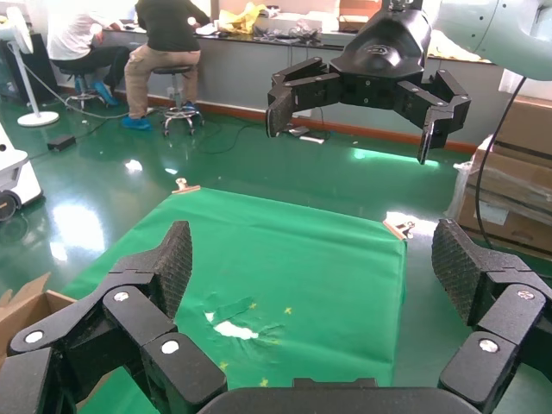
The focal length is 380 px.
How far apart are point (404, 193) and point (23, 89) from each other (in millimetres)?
3885

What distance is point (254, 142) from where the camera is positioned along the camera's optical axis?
3182mm

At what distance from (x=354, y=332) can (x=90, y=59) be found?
13.113ft

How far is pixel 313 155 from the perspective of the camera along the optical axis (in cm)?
297.7

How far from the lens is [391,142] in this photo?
317.9 centimetres

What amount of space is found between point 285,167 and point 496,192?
4.807ft

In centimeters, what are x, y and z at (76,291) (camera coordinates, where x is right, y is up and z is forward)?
(-35.6, -15.1, 68.0)

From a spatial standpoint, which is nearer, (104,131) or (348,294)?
(348,294)

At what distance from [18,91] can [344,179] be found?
3.577m

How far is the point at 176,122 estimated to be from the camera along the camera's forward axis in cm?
357.5

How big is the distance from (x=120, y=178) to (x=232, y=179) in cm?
78.2

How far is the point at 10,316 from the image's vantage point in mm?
579

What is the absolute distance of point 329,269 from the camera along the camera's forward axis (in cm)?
72.8

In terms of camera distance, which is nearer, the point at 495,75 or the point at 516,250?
the point at 516,250

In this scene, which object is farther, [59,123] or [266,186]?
[59,123]

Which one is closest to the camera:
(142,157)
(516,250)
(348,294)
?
(348,294)

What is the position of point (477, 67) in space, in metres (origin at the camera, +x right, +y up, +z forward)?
(1.426, 0.986, 2.594)

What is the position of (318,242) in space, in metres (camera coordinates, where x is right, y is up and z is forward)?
(0.092, -0.077, 0.799)

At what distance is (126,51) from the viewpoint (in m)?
3.785

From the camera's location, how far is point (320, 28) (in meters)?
3.259

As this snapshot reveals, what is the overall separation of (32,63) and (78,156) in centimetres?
158.0

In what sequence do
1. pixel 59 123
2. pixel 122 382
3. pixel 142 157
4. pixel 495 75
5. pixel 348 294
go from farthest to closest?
pixel 59 123, pixel 142 157, pixel 495 75, pixel 348 294, pixel 122 382

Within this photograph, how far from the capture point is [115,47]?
3.735 meters
